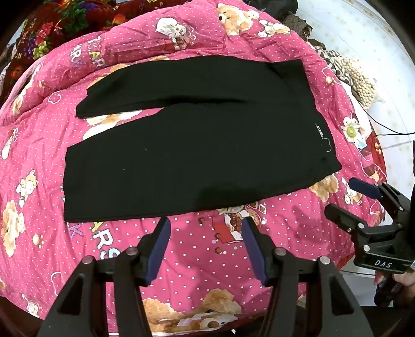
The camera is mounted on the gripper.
How far back from the lens is pixel <226, 56>? In inches, please. Digits only. Answer: 14
Tell me how far into the scene the pink teddy-bear quilt @ <211, 268> sits, measured from the camera. In inches, please. Digits only. Answer: 8
Which object has the greater depth, pixel <185, 73> or pixel <89, 204>? Answer: pixel <185, 73>
Does pixel <118, 143> appear deeper in the image than pixel <326, 124>? Answer: Nope
Seen from the camera, which is farther off, pixel <203, 178> or pixel <248, 112>? Answer: pixel <248, 112>
Any idea how far pixel <326, 124> is from the pink teddy-bear quilt @ <211, 268>? In inches, please. Digits only. Answer: 17
